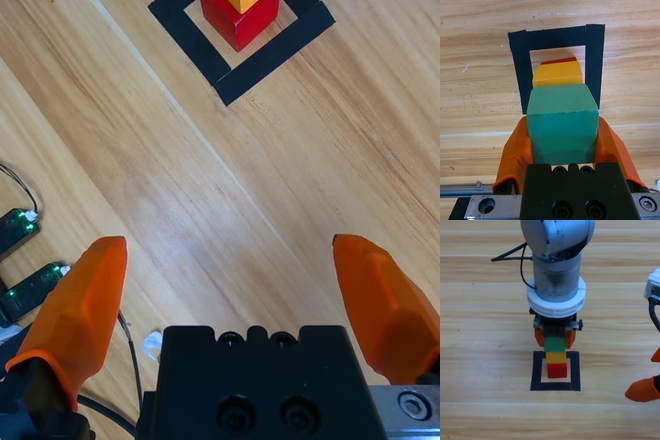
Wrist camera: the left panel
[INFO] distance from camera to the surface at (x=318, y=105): 271 millimeters.
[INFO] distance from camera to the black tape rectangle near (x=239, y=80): 276 millimeters.
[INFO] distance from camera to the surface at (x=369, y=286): 116 millimeters.
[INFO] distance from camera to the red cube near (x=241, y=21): 238 millimeters.
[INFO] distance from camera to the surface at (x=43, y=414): 77 millimeters.
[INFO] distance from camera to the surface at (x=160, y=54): 281 millimeters.
